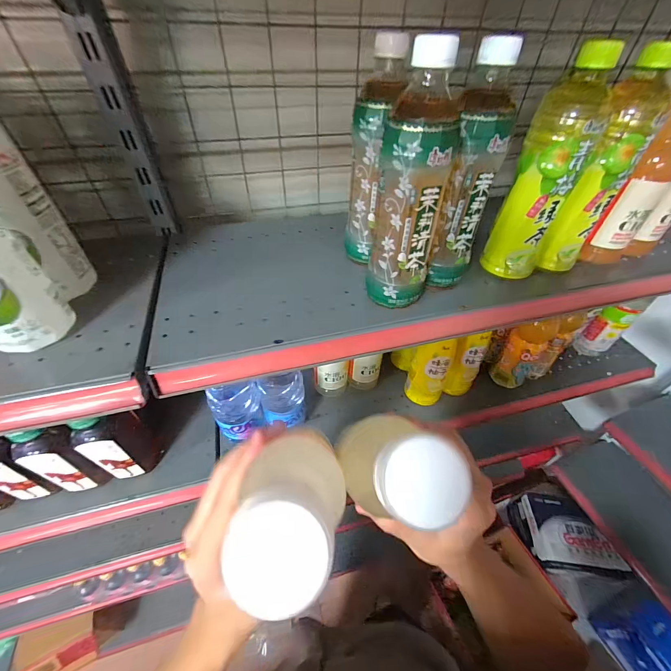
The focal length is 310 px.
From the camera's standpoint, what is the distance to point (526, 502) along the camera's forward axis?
1227 millimetres

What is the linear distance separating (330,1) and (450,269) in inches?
13.11

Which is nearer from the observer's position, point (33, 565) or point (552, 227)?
point (552, 227)

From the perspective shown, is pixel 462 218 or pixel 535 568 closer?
pixel 462 218

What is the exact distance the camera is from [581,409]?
52.90 inches

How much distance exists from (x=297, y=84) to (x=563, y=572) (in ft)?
5.389

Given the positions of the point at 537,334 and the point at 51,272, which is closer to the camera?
the point at 51,272

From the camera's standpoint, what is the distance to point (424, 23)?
0.388 metres

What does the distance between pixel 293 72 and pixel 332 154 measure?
110 mm

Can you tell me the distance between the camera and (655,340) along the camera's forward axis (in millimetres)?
990

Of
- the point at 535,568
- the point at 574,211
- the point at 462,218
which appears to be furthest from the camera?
the point at 535,568

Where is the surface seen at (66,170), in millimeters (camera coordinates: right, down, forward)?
(-352, -216, 403)

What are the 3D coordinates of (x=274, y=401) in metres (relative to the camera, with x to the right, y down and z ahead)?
(-0.093, 0.101, 0.472)

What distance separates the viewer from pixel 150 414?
49.1cm

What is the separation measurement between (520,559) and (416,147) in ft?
4.981

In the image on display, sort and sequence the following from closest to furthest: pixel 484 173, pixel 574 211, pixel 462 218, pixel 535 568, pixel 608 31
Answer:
pixel 484 173, pixel 462 218, pixel 574 211, pixel 608 31, pixel 535 568

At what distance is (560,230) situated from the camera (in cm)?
37.1

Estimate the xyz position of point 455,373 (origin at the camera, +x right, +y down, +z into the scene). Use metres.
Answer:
(0.217, 0.069, 0.559)

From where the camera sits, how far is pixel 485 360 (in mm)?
645

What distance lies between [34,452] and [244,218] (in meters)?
0.427

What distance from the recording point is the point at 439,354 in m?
0.487

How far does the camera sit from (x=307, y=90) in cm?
40.1

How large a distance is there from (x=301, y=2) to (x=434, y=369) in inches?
19.77
